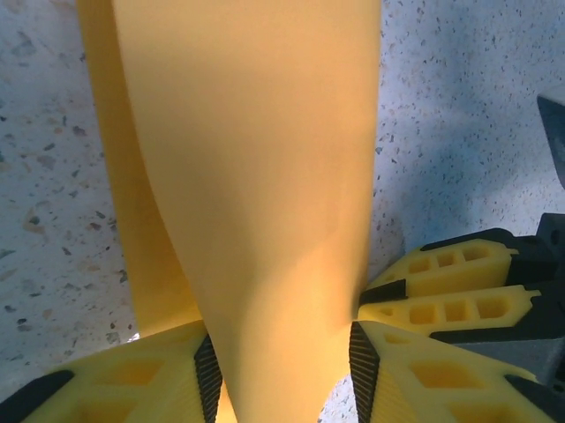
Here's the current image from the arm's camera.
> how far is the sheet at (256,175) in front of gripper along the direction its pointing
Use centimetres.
approx. 3.1 centimetres
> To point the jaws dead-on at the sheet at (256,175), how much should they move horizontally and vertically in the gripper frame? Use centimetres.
left 1.0 centimetres, then up 3.5 centimetres
